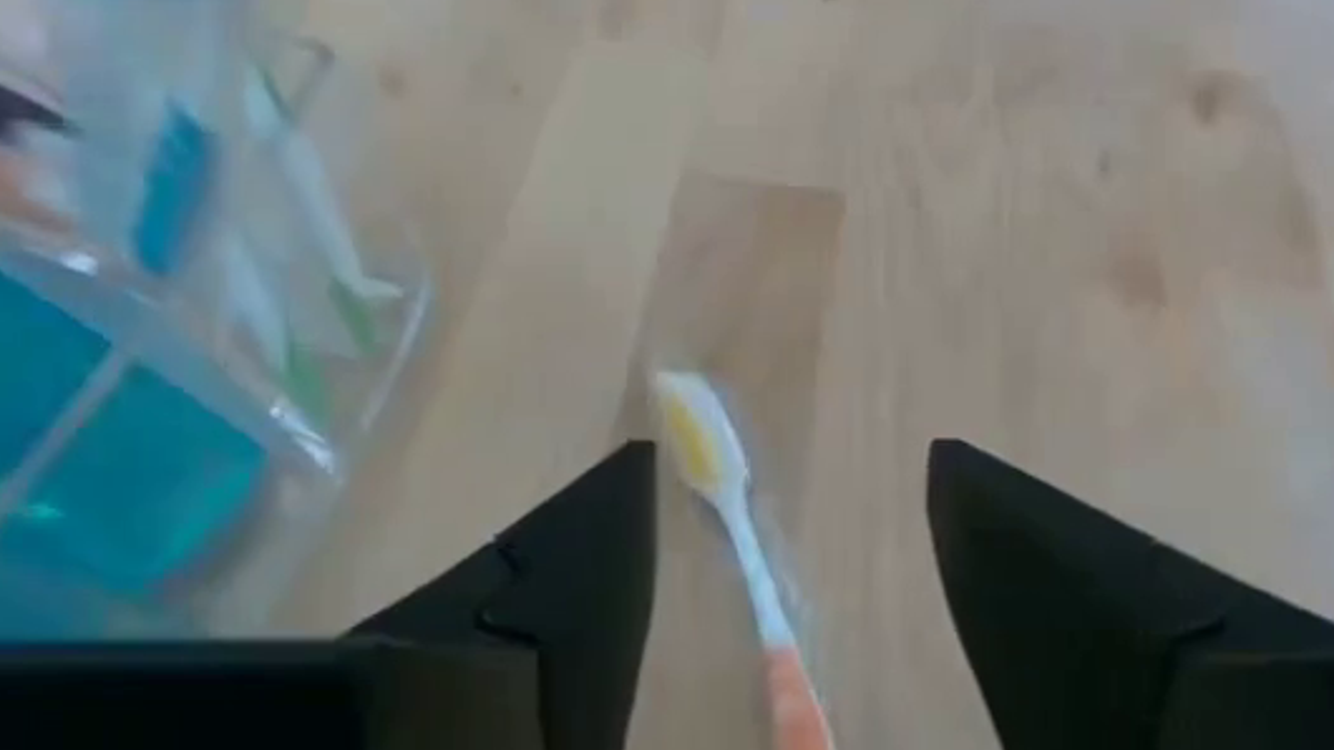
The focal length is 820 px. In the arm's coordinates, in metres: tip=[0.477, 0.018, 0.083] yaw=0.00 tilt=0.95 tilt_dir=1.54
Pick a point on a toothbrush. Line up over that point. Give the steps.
Toothbrush: pixel (711, 456)
Where the gripper would land: (748, 624)
Error right in the picture: about -0.008 m
Error up in the picture: about 0.038 m
Picture right, in the arm's axes = (cos(yaw), sin(yaw)) = (cos(0.00), sin(0.00)) = (1.000, 0.000)
Picture up, in the arm's axes = (-sin(yaw), cos(yaw)) = (0.000, 1.000)
Move = error right * picture right + error up * picture up = -0.008 * (1.000, 0.000) + 0.038 * (0.000, 1.000) = (-0.008, 0.038) m
Target = tip + move = (0.477, 0.018) + (-0.008, 0.038) = (0.469, 0.056) m
Distance to move = sqrt((-0.008)^2 + 0.038^2) = 0.039 m
Already lined up (within 0.02 m)? 0.039 >= 0.02, so no
